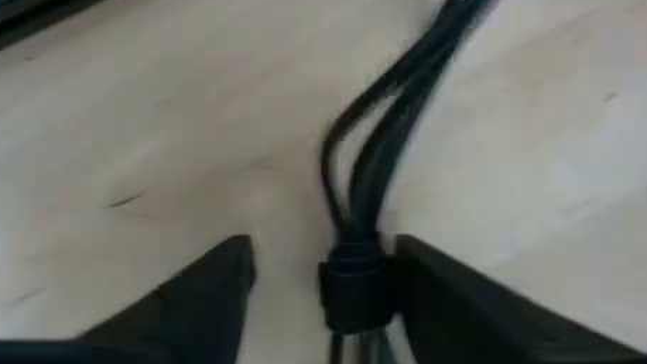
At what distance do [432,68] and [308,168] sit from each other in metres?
0.035

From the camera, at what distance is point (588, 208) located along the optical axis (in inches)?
4.50

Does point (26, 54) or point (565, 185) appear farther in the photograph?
point (565, 185)

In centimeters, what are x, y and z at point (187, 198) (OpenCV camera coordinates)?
(-2.9, 0.3, 9.6)

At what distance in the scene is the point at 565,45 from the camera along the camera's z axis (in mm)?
107

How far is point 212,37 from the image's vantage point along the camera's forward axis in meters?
0.092

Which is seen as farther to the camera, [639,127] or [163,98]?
[639,127]

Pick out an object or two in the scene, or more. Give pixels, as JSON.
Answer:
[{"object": "wrap band", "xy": [356, 288]}, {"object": "bundled black cable", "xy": [386, 155]}]

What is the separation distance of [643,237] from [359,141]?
0.075 m

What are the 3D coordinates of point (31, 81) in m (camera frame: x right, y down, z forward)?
(-0.059, -0.020, 0.086)

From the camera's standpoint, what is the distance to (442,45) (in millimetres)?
101

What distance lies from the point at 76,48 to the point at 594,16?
0.369 feet

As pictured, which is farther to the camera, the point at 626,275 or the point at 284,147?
the point at 626,275

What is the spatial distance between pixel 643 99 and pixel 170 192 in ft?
0.361

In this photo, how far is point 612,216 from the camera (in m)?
0.116

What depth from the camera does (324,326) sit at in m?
0.103

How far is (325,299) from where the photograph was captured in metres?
0.101

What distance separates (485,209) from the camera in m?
0.109
